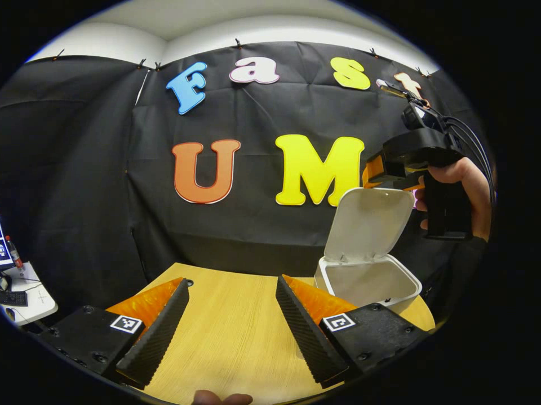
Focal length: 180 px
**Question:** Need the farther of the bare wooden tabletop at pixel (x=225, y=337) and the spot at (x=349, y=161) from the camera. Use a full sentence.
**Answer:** In this photo, of the bare wooden tabletop at pixel (x=225, y=337) and the spot at (x=349, y=161), the more distant one is the spot at (x=349, y=161).

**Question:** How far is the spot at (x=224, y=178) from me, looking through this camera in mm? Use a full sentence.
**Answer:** The depth of the spot at (x=224, y=178) is 636 millimetres.

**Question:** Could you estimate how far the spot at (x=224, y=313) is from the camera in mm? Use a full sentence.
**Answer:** From the lens, the spot at (x=224, y=313) is about 406 millimetres away.

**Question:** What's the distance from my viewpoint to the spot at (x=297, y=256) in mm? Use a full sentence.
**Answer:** From the viewpoint of this photo, the spot at (x=297, y=256) is 653 millimetres away.

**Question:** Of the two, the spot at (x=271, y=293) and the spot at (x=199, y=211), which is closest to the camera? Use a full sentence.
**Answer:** Of the spot at (x=271, y=293) and the spot at (x=199, y=211), the lower depth value goes to the spot at (x=271, y=293).

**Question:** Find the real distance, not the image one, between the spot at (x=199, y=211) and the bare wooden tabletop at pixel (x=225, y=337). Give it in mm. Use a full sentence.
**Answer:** A string stretched from the spot at (x=199, y=211) to the bare wooden tabletop at pixel (x=225, y=337) would measure 509 millimetres.

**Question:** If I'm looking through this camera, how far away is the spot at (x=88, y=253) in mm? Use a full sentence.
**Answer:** The distance from the camera to the spot at (x=88, y=253) comes out to 375 millimetres.

